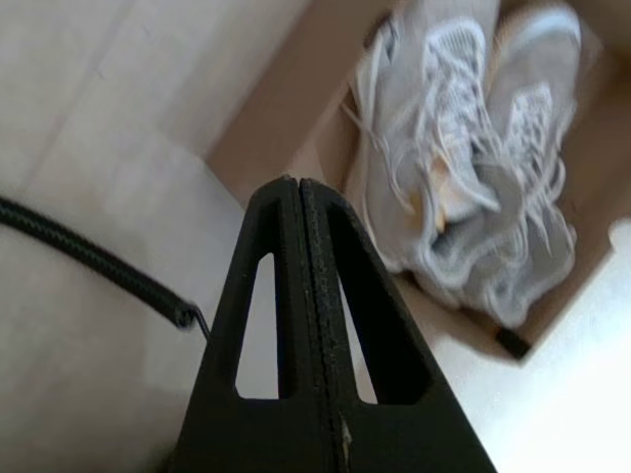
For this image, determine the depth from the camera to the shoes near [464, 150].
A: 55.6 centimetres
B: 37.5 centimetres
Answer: A
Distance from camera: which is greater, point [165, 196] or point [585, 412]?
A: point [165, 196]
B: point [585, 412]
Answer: B
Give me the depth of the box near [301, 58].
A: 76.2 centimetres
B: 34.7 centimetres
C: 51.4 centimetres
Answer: C
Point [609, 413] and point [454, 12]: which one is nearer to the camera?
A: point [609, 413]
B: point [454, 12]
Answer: B
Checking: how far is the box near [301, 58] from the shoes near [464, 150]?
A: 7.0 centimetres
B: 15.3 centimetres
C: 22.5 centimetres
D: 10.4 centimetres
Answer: B
